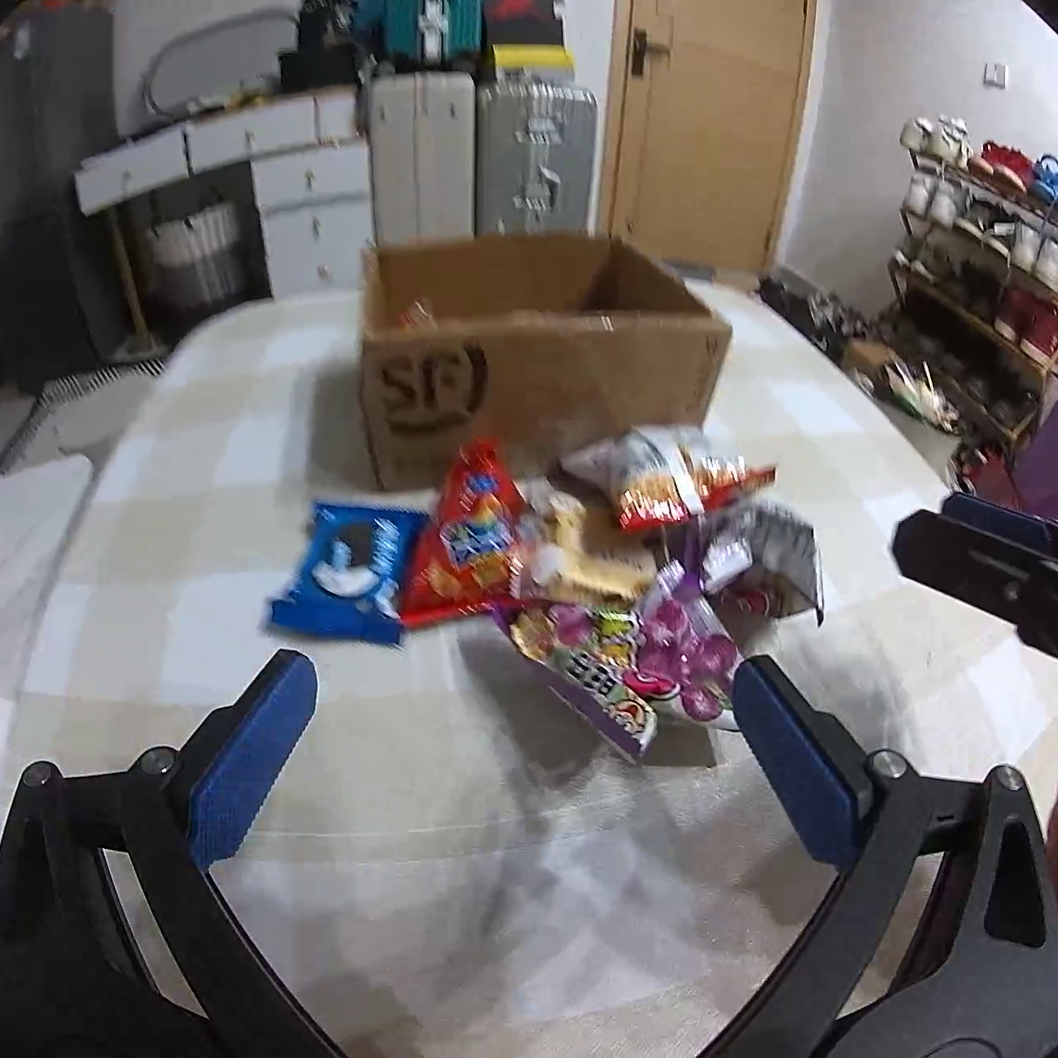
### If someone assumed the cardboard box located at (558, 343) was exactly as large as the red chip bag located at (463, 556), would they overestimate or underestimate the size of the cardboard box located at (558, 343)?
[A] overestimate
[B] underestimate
[B]

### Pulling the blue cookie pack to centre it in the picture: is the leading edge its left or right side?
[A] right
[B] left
[A]

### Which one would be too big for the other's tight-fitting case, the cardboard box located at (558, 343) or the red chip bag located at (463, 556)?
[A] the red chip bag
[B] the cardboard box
[B]

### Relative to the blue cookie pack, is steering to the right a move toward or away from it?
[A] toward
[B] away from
[B]

